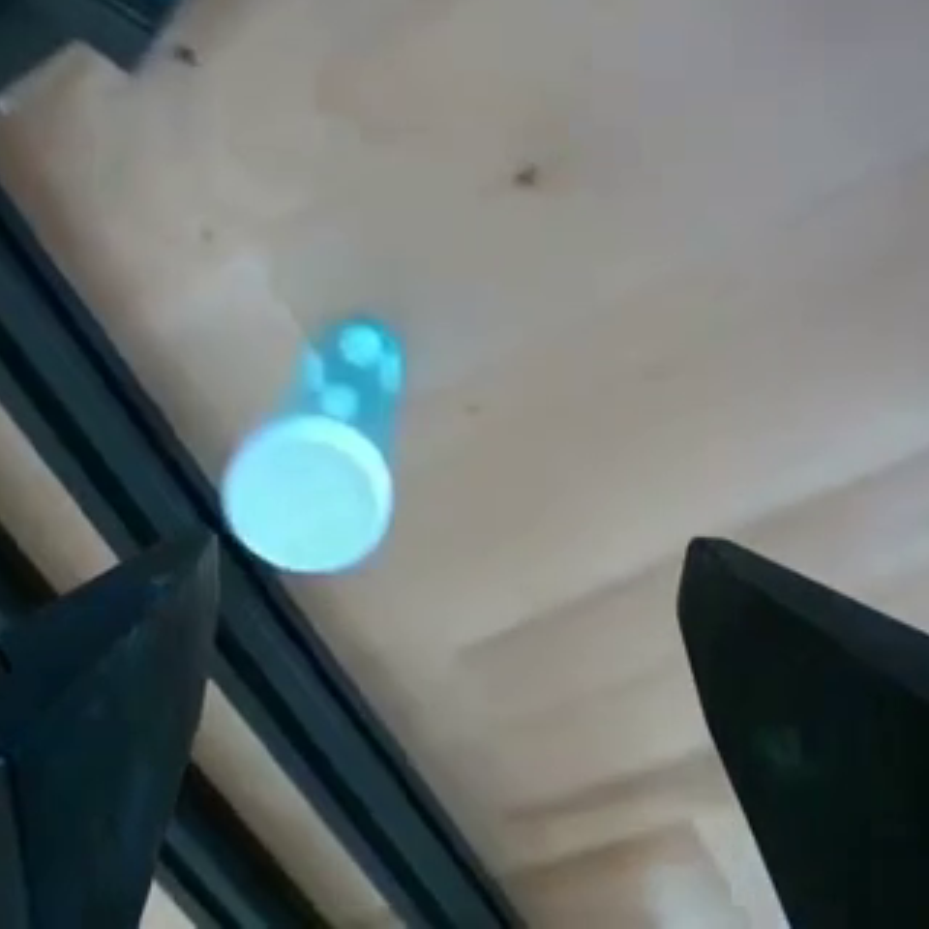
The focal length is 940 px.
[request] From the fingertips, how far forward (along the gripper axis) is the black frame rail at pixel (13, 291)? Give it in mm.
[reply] Roughly 90 mm
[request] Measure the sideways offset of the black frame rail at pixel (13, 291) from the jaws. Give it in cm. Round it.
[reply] 8 cm to the left
